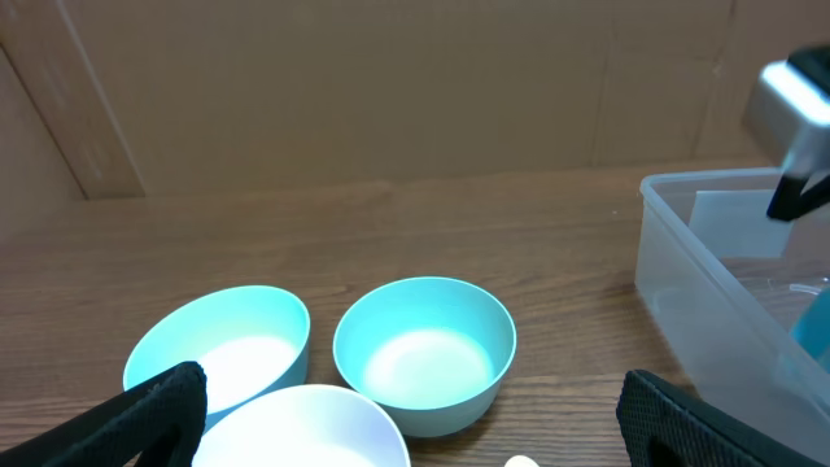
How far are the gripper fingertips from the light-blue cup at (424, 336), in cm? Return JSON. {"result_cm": 24.1}
